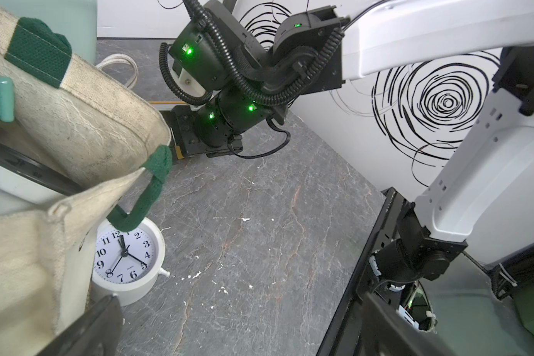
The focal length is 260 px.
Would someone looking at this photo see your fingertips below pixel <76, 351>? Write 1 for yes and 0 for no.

0

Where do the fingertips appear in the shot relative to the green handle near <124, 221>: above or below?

below

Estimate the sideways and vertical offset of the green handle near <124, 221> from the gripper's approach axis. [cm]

left 9.7 cm; down 5.3 cm

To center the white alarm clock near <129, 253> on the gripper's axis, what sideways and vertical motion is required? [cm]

left 12.7 cm; down 13.5 cm

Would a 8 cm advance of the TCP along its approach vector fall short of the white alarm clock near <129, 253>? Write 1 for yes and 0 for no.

1

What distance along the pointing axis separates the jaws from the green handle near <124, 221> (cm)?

approx. 10.6 cm

